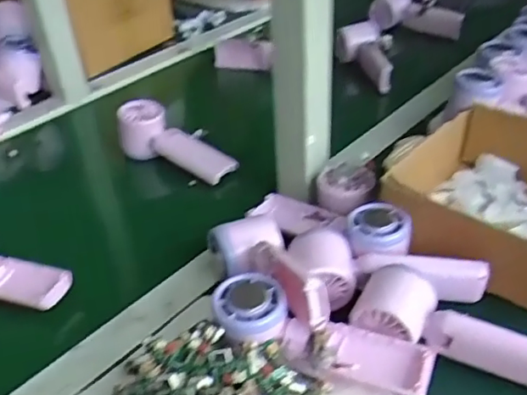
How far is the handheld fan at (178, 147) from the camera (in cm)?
67.8
